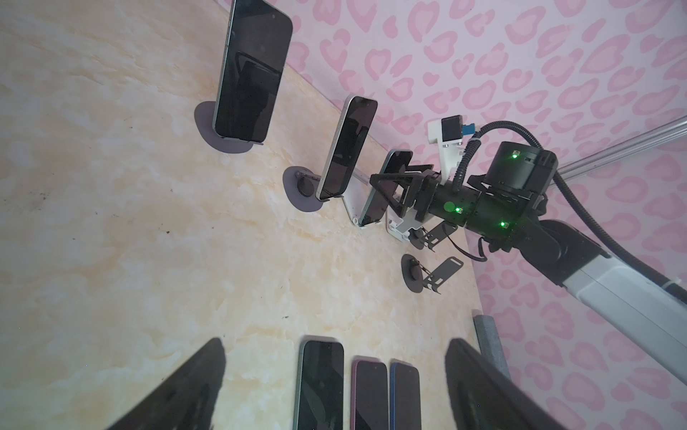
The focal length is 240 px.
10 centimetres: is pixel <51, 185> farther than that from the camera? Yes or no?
yes
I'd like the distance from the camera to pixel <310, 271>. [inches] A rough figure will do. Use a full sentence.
The range from the camera to pixel <310, 271> is 15 inches.
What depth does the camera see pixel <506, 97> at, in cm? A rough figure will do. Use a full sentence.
In camera coordinates, pixel <506, 97> has a depth of 59 centimetres.
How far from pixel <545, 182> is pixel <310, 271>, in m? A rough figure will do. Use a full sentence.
The estimated distance from pixel <545, 182> to pixel <310, 271> is 0.33 metres.
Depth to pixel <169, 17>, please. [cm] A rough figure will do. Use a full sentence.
From the viewpoint of this photo, pixel <169, 17> is 37 centimetres away.
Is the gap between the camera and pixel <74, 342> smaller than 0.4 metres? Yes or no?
yes
